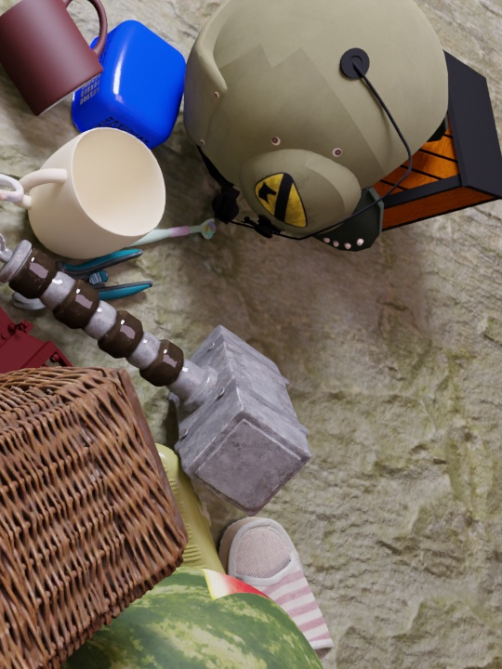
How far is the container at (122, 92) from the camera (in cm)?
81.3
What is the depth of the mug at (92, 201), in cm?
72.2
